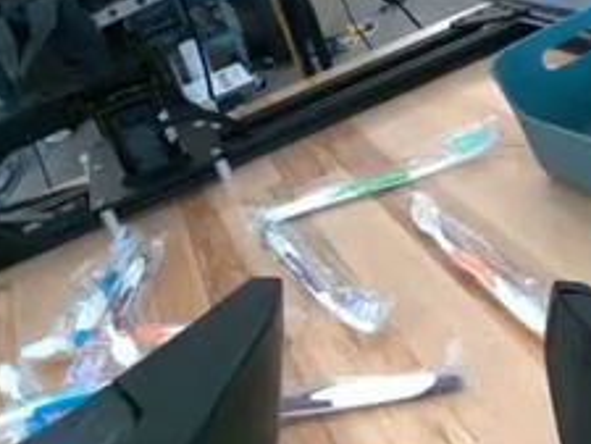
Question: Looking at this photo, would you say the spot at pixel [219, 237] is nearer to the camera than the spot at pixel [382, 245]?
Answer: Nope

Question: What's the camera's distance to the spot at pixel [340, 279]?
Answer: 0.518 m

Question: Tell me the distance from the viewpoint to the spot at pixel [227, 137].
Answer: 0.798 m

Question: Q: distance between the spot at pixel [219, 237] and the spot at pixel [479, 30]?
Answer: 0.355 m

